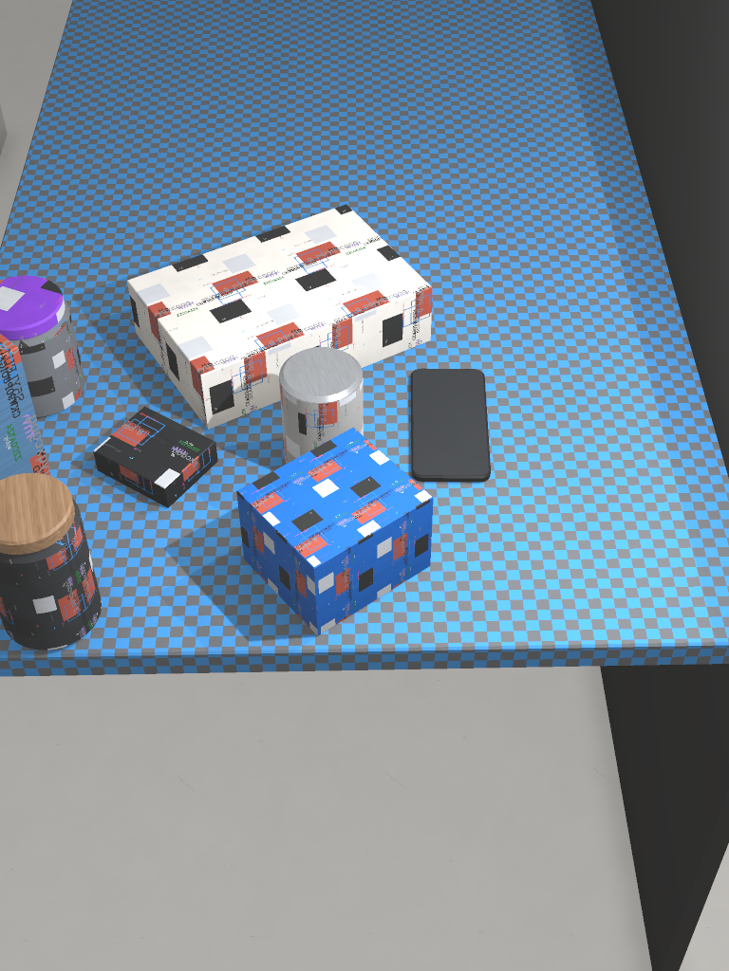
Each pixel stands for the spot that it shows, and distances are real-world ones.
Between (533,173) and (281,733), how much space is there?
0.820 m

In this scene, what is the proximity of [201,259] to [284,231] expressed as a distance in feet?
0.311

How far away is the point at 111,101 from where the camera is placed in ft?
5.546

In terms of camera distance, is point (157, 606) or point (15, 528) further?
point (157, 606)

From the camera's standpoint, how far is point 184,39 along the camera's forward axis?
1.803 meters

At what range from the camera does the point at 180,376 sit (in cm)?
128.1

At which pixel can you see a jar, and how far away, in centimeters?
(43, 341), 121.6 centimeters

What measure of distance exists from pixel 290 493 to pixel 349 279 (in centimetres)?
31.7

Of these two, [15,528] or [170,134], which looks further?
[170,134]

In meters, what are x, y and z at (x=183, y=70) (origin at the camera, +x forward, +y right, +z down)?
(1.744, -0.240, -0.551)

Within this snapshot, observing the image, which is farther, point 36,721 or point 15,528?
point 36,721

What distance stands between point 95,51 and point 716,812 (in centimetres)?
125.4

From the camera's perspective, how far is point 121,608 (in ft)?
3.668

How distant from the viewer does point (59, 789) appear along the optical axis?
69.10 inches

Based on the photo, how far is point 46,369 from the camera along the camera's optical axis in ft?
4.061

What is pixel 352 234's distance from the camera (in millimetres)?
1369

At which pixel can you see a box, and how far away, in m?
(335, 529), 1.059 m

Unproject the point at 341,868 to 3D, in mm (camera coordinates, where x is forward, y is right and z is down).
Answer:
(1674, -30, 487)

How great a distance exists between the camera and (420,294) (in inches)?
51.35
